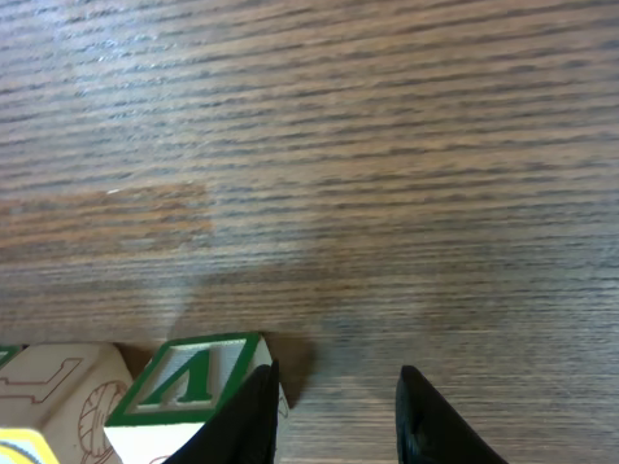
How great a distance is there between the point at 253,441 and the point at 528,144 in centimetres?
7.6

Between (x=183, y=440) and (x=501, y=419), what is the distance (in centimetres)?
8.2

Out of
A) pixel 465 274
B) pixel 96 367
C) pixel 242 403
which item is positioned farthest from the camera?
pixel 96 367

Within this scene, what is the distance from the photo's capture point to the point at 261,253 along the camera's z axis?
10.3cm

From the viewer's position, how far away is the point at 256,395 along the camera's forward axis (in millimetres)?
77

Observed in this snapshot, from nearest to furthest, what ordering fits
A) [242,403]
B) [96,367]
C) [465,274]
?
[242,403] → [465,274] → [96,367]

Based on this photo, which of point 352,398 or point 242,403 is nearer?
point 242,403

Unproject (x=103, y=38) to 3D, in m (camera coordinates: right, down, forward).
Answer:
(-0.042, -0.040, 0.088)

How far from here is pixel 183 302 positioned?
113 millimetres

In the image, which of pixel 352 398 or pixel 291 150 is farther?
pixel 352 398

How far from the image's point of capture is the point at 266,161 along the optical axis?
92 mm

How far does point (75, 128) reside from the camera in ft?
0.320

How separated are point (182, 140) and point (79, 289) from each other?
5.4 cm

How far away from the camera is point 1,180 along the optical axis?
0.350 ft

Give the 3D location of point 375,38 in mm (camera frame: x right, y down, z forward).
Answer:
(13, -37, 78)

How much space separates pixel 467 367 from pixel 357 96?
0.073 meters

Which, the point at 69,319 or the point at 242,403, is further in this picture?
the point at 69,319

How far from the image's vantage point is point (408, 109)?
0.272 ft

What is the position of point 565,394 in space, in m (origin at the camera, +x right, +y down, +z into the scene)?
(0.066, 0.042, 0.104)

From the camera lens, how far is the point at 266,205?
9.7 centimetres

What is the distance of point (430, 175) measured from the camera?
88 mm

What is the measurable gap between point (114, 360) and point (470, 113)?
0.371 ft

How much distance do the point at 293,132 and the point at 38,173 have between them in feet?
0.208
